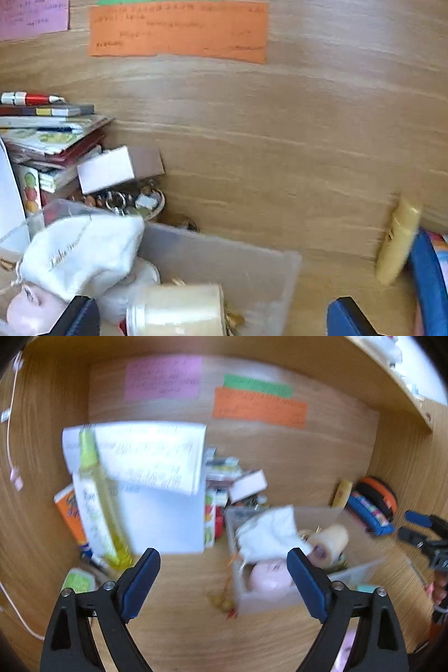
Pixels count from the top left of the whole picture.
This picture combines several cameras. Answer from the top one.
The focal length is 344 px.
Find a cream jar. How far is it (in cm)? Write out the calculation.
Location: (177, 319)
Opposite edges: (125, 328), (225, 316)
Span in pixels = √((225 − 125)² + (328 − 316)²) = 101 px
Actual span ≈ 6.8 cm
Depth = focal length × actual span ÷ span in pixels = 344 × 6.8 ÷ 101 = 23.2 cm
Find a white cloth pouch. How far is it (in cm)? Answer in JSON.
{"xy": [84, 255], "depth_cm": 27.4}
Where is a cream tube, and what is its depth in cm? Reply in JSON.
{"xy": [399, 245], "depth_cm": 31.0}
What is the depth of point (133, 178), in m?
0.337
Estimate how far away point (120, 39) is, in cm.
33.8
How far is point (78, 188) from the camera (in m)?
0.365
